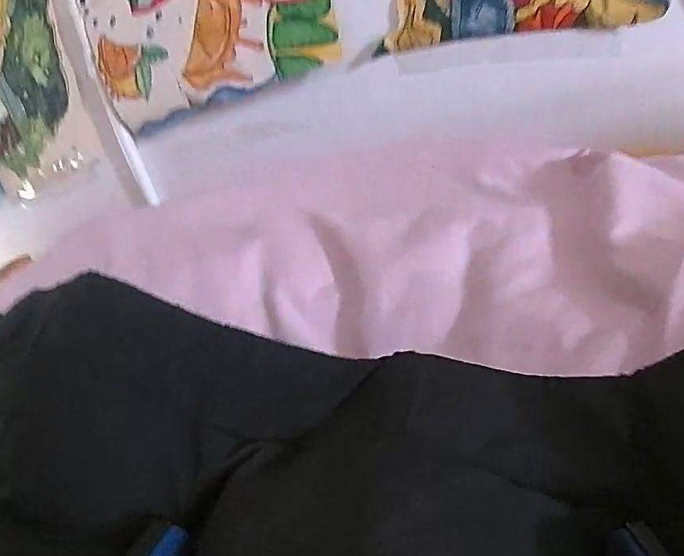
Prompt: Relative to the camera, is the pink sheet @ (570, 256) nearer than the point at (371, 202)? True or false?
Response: True

